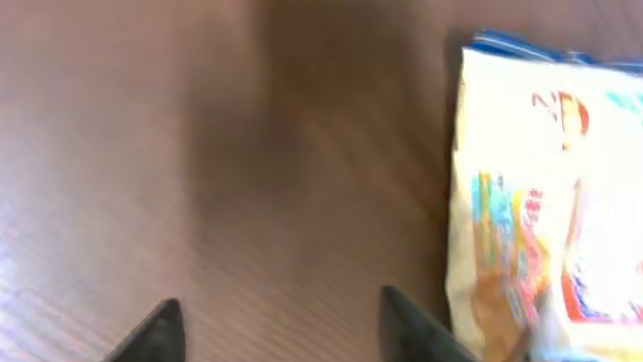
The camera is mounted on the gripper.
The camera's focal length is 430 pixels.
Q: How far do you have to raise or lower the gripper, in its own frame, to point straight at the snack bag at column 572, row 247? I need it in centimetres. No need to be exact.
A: Down by 5cm.
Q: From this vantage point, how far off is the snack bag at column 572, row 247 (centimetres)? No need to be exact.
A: 20cm.
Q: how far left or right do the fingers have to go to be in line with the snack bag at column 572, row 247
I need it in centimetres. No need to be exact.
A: Right by 14cm.
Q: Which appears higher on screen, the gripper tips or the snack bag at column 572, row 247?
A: The snack bag at column 572, row 247.
